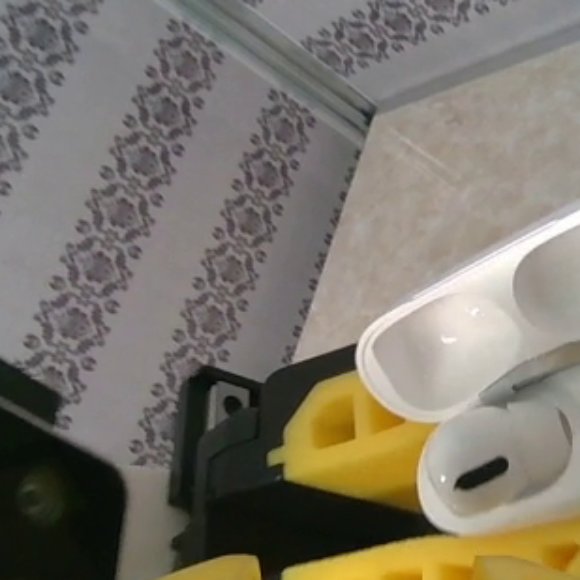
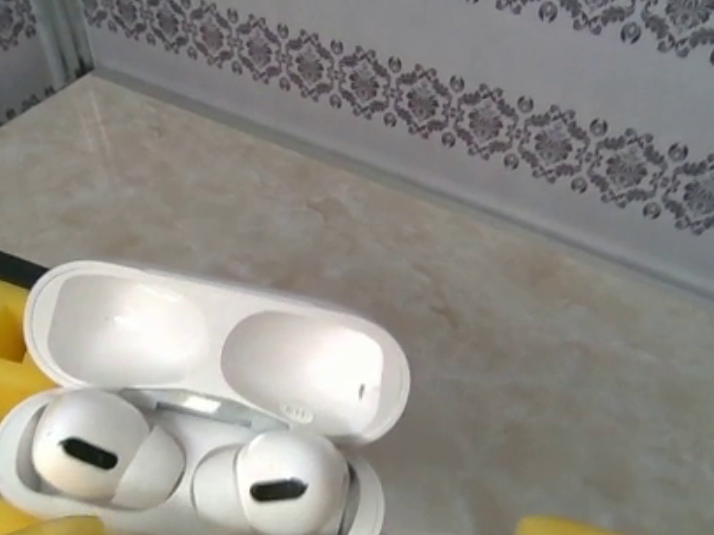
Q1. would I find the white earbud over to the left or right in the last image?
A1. Left.

